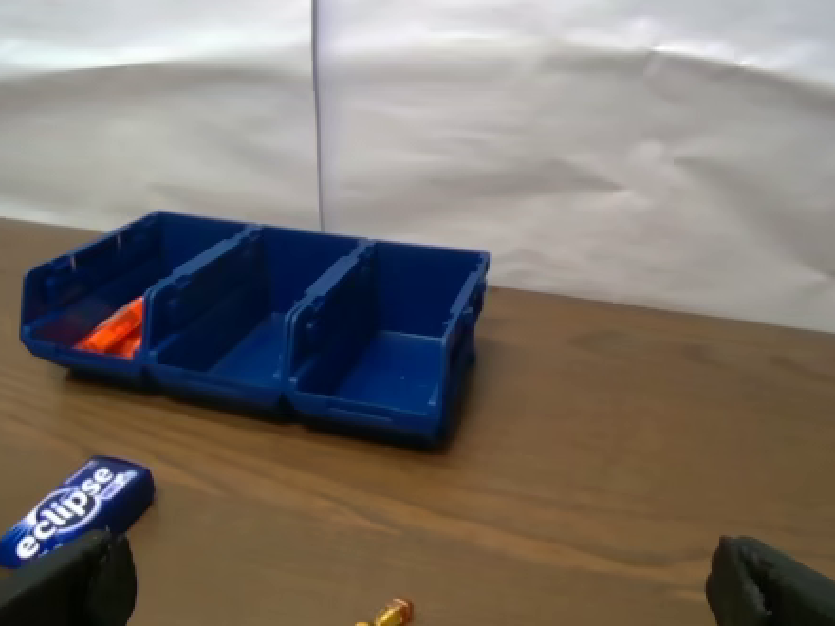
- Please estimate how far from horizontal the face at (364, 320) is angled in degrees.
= 89
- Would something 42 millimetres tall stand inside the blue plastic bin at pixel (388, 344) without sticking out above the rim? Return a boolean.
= True
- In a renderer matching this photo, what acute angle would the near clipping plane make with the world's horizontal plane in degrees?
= 64
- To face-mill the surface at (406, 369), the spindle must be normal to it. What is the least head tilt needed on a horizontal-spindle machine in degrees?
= 89
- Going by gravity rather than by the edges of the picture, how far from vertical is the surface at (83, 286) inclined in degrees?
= 6
